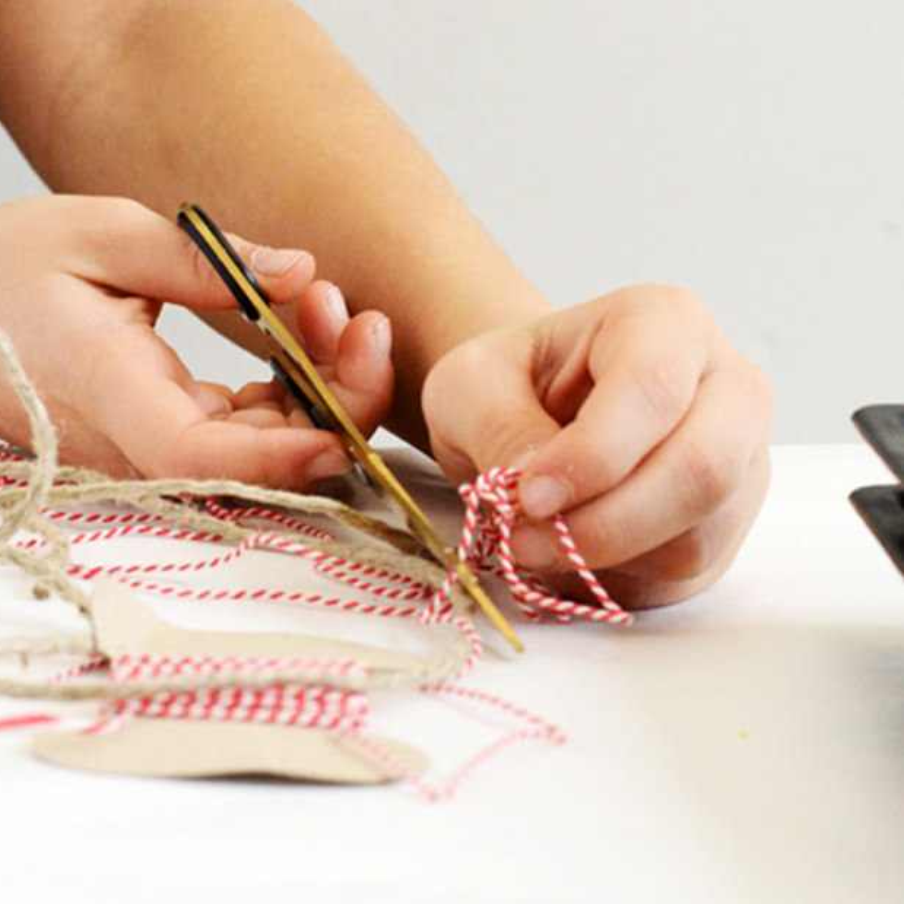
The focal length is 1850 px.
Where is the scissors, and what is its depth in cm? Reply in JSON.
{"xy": [326, 402], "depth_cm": 46.1}
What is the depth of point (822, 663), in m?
0.383
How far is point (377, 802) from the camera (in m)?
0.322
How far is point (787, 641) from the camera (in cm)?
39.5
